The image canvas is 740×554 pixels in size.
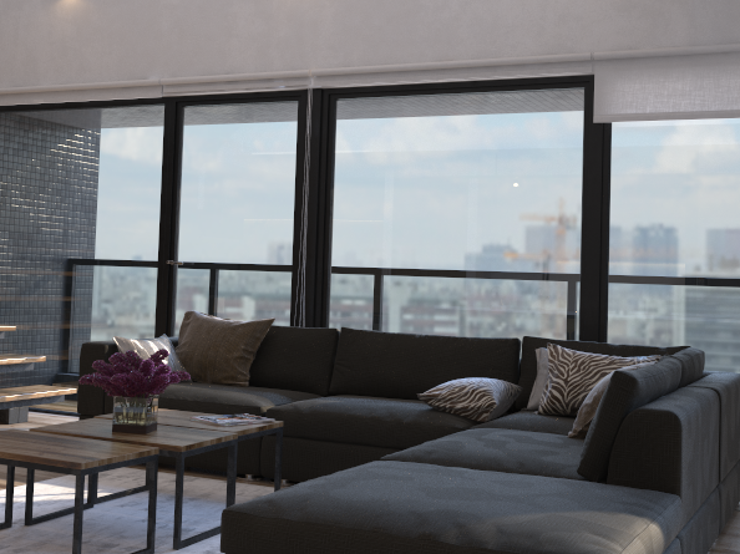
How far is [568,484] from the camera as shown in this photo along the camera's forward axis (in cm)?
328

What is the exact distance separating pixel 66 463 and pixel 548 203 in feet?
10.8

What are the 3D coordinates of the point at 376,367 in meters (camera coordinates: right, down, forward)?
(0.03, 0.45, 5.59)

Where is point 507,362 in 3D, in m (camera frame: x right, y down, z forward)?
(0.66, 0.41, 5.37)

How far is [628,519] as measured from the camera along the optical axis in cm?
290

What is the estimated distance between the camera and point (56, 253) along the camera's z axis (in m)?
7.17

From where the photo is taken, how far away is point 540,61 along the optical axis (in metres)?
5.79

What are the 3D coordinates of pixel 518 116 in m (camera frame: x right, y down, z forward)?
(0.80, -0.86, 5.96)

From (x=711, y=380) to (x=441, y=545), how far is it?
2.39 m

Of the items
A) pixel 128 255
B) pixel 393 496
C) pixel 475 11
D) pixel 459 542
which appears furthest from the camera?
pixel 128 255

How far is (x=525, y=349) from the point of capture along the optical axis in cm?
537

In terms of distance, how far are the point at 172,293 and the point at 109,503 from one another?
2499mm

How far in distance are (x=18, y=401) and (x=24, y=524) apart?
2758 millimetres

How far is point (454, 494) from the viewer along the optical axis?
117 inches

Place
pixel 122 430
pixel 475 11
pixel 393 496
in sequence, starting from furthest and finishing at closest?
pixel 475 11, pixel 122 430, pixel 393 496

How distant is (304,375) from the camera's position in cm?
575

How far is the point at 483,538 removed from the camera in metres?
2.62

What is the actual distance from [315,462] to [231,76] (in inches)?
104

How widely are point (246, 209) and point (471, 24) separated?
1.74m

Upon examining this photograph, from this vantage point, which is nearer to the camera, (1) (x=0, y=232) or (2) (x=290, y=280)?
(2) (x=290, y=280)

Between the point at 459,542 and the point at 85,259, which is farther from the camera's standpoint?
the point at 85,259

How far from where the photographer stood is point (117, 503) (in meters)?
4.45

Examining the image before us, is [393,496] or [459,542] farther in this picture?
[393,496]
